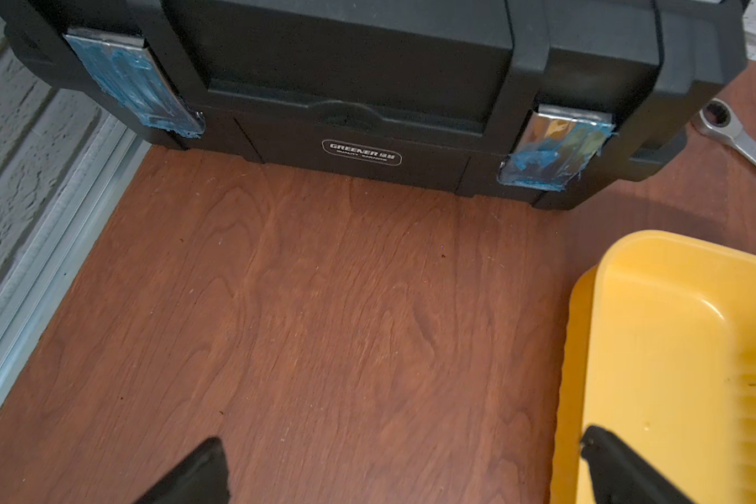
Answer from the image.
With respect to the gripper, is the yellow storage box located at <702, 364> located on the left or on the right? Right
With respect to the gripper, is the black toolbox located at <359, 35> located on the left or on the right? Left
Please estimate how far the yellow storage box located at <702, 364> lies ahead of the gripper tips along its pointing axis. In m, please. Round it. ~0.16 meters
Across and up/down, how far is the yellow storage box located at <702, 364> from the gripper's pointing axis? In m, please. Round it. Right by 0.23 meters, down by 0.14 meters
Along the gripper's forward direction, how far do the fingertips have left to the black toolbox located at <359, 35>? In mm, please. ~140 millimeters
